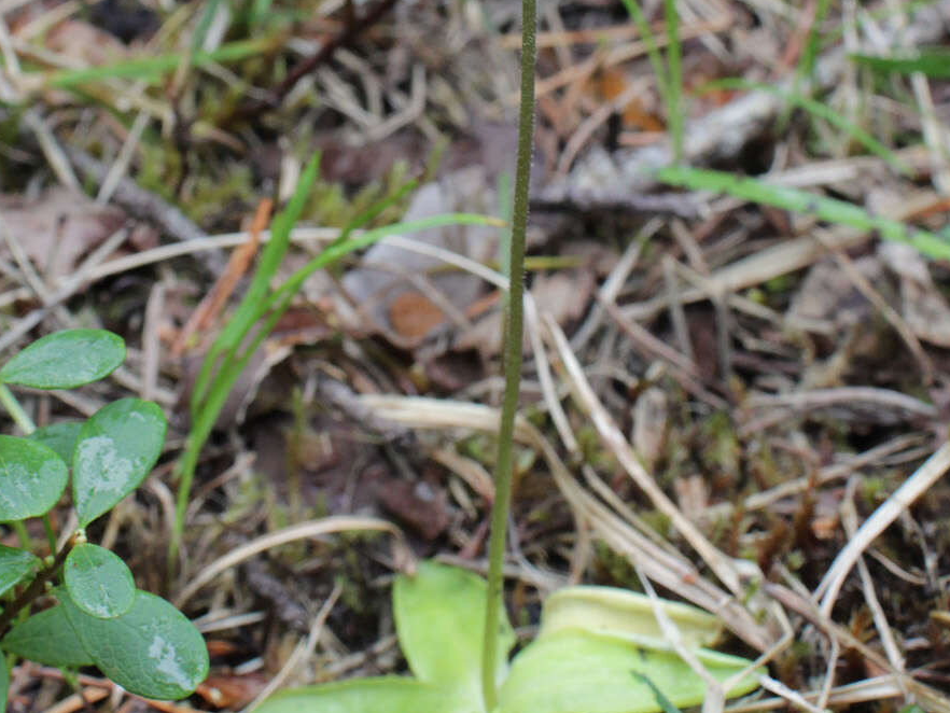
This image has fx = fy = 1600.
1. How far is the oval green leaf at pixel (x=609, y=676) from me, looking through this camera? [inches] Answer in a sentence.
The distance between the lens and the oval green leaf at pixel (x=609, y=676) is 7.5 inches.
